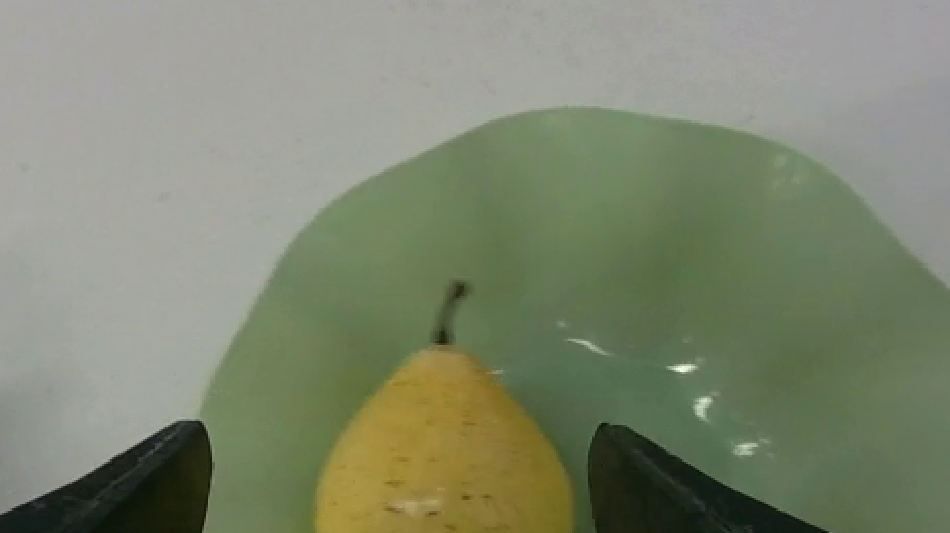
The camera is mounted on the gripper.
Question: from the fingertips, is the green scalloped dish at <814, 311> under 300 millimeters away
Answer: yes

